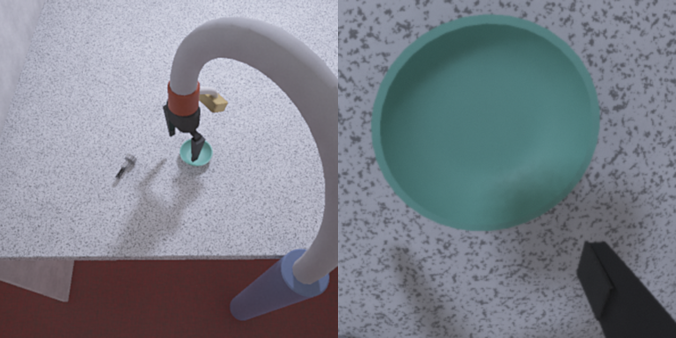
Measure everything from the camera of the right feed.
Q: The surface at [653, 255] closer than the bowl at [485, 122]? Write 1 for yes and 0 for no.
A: 0
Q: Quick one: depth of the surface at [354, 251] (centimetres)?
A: About 15.9 cm from the camera.
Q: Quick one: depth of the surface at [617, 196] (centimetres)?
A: Roughly 17.1 cm.
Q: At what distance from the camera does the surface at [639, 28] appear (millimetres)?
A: Roughly 137 mm.
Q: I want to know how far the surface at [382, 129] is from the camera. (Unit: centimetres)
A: Looks like 11.7 cm.
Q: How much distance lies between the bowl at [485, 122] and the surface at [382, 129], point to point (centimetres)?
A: It comes to 4.0 cm.
